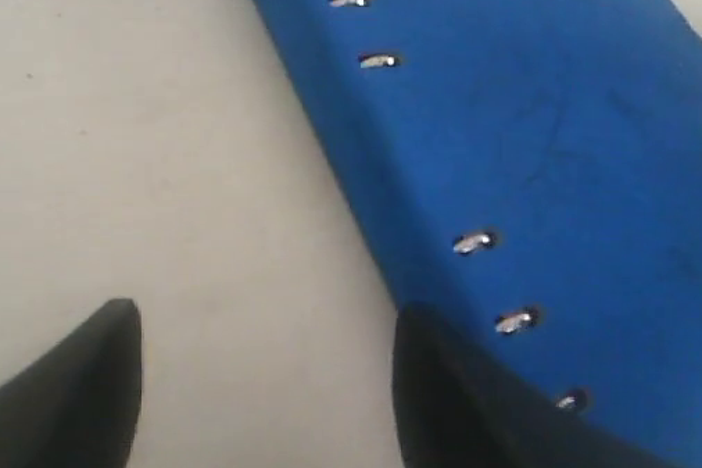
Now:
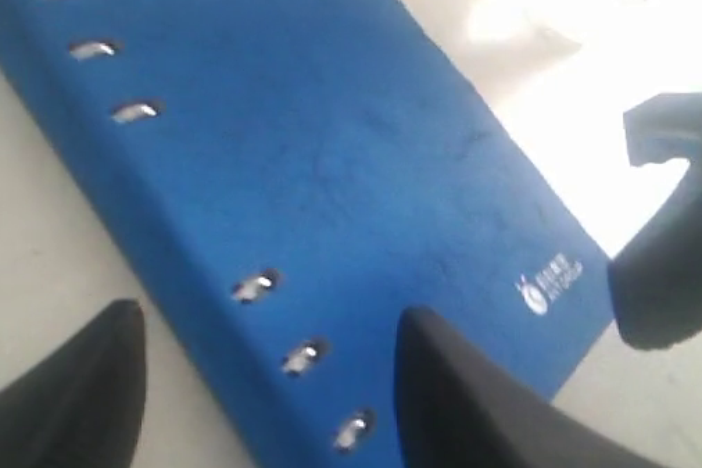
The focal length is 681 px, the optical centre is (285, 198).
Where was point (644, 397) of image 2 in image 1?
out of view
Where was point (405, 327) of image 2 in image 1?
on the gripper
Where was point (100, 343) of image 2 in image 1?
on the gripper
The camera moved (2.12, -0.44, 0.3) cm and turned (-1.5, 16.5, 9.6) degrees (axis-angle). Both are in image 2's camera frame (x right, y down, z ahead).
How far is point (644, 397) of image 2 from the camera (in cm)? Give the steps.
Match in image 1: out of view, so can't triangulate
Depth ≈ 23.2 cm
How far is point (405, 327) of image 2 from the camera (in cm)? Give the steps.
Match in image 1: it moves with the camera, so can't triangulate
Depth ≈ 11.3 cm
